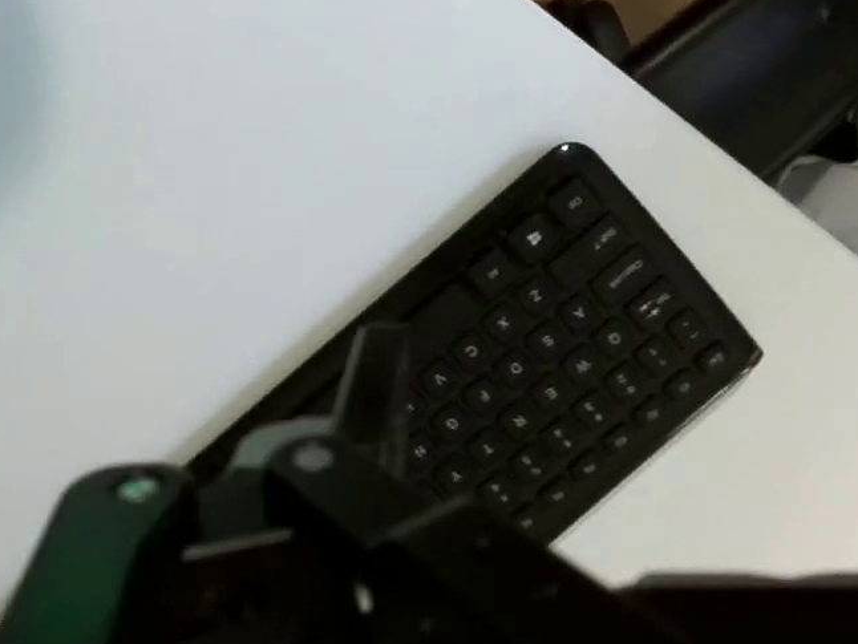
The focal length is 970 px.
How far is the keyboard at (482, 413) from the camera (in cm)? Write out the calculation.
Real span ≈ 13.6 cm
Edges: (380, 297), (575, 519)
Apparent span = √((575 − 380)² + (519 − 297)²) = 295 px
Distance = focal length × real span ÷ apparent span = 970 × 13.6 ÷ 295 = 44.7 cm
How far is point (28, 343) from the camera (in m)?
0.425
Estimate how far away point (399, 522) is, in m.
0.098
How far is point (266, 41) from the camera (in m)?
0.418
